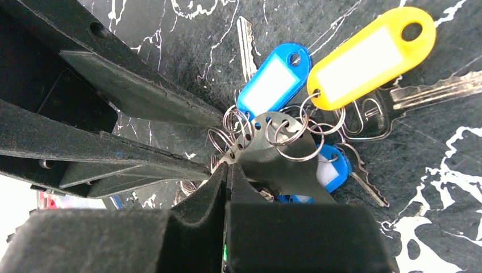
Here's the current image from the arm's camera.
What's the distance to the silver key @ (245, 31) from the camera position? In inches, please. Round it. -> 5 inches or so.
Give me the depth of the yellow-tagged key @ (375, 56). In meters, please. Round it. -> Depth: 0.09 meters.
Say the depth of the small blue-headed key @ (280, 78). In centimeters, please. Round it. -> The depth is 12 centimeters.
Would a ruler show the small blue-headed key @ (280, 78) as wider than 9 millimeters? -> yes
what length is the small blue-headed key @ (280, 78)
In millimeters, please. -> Approximately 46 millimeters.
